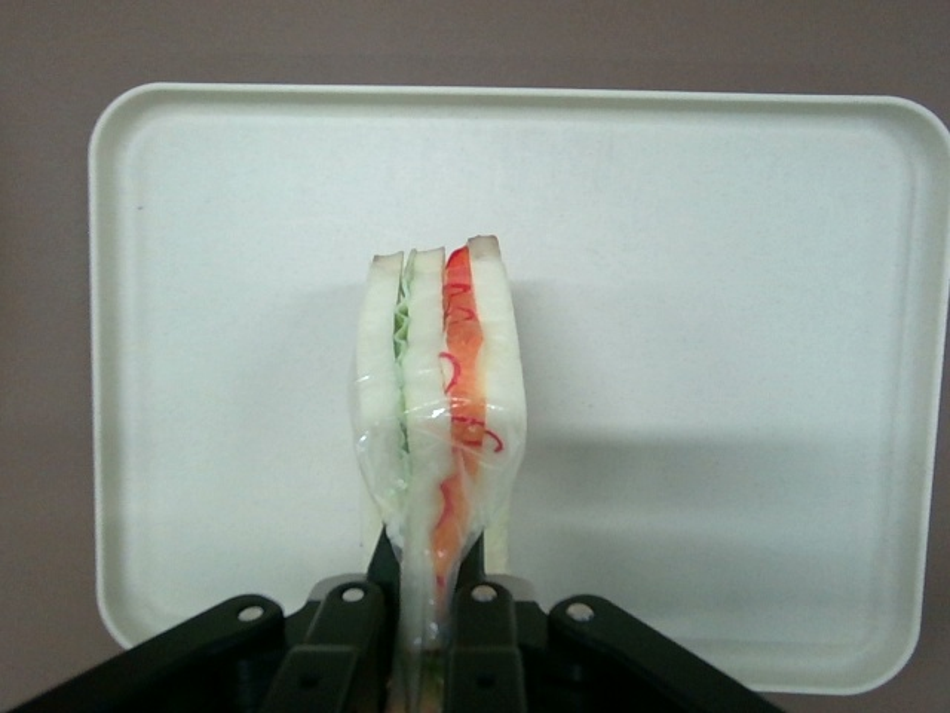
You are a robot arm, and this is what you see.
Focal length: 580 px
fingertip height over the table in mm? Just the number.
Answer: 109
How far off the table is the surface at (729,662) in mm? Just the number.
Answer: 0
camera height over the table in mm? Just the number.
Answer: 268
